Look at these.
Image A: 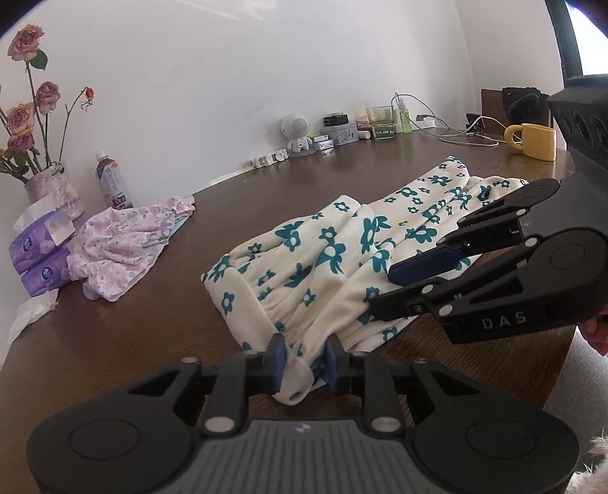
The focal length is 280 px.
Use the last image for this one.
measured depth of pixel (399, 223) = 29.1 cm
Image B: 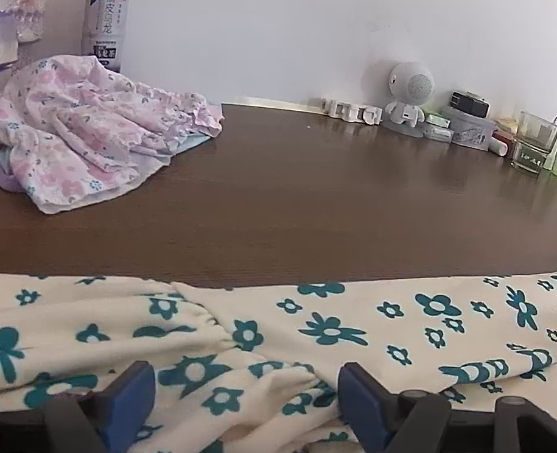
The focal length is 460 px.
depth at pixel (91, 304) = 17.1 cm
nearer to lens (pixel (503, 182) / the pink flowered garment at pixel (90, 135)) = the pink flowered garment at pixel (90, 135)
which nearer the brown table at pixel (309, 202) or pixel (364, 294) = pixel (364, 294)
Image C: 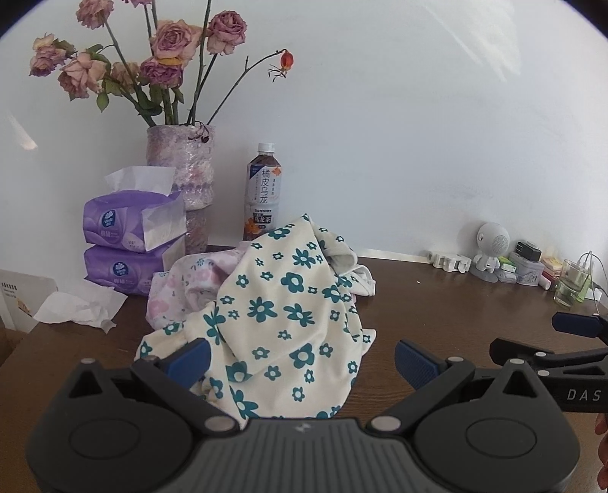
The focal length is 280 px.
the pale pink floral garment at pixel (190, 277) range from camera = 29.8 cm
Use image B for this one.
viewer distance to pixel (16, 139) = 34.1 cm
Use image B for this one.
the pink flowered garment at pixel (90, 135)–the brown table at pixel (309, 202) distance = 20.4 cm
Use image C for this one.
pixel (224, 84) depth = 44.0 cm
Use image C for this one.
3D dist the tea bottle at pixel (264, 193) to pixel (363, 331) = 28.9 cm
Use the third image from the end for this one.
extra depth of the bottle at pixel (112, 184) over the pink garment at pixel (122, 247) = 16.1 cm
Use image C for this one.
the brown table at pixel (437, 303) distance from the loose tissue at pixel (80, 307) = 55.4 cm
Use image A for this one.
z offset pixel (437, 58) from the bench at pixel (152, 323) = 70.4 cm
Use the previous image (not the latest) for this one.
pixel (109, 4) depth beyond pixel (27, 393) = 41.9 cm
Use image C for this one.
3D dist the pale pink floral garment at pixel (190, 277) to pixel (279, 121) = 35.8 cm
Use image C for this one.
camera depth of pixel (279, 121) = 48.3 cm
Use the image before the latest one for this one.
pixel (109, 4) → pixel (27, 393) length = 57.9 cm
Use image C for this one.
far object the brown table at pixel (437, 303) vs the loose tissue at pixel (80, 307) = the brown table
